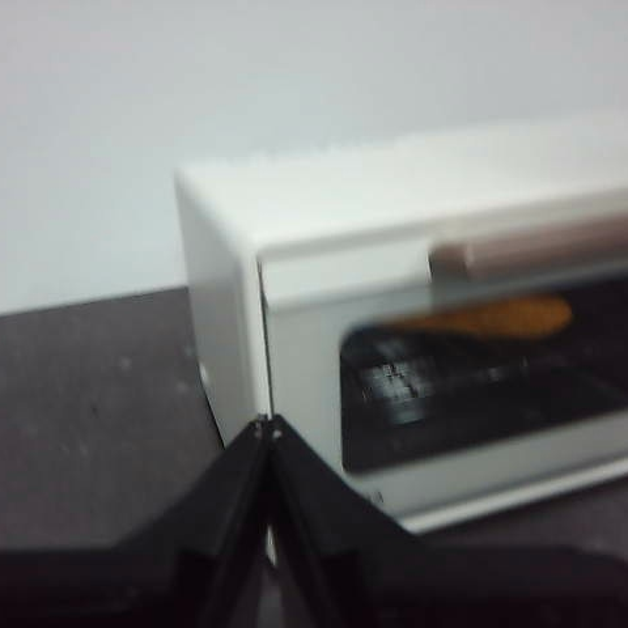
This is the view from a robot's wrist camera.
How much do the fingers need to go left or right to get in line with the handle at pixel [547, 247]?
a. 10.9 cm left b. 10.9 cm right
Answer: b
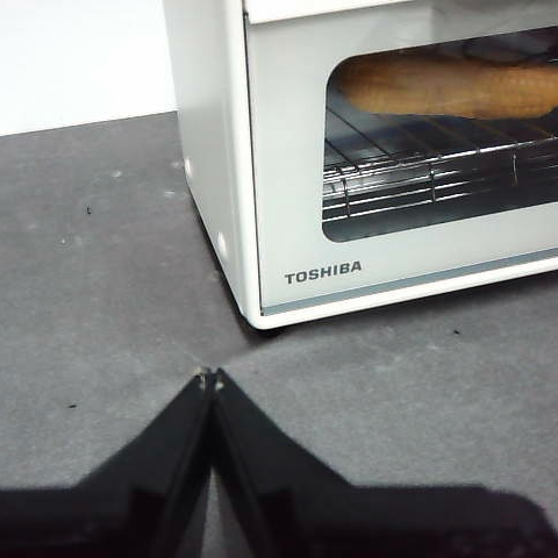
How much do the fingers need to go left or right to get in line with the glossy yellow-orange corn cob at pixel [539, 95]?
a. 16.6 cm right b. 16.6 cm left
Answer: a
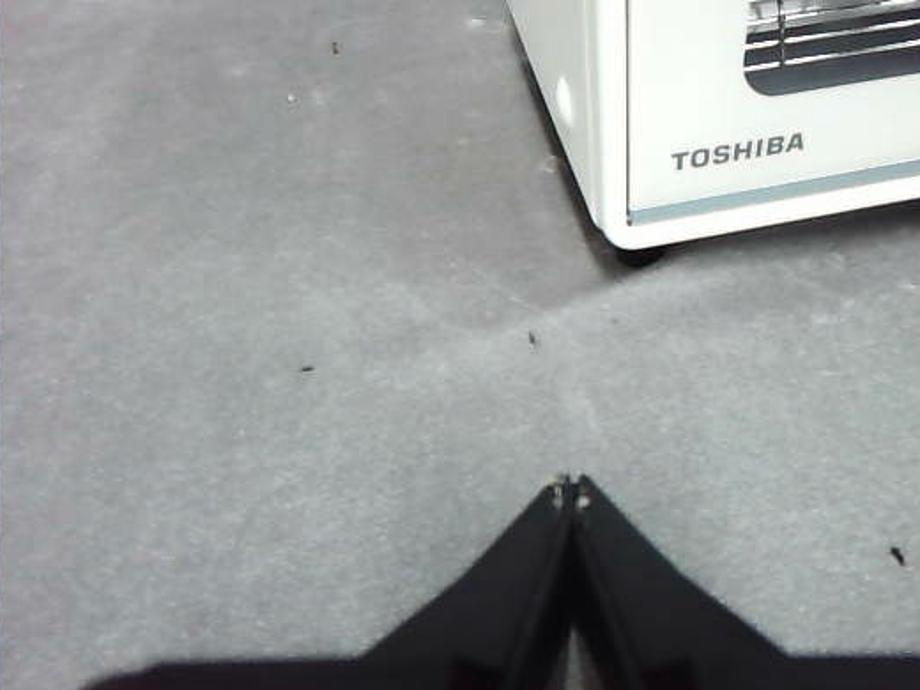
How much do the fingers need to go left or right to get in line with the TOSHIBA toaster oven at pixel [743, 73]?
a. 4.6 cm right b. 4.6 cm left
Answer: a
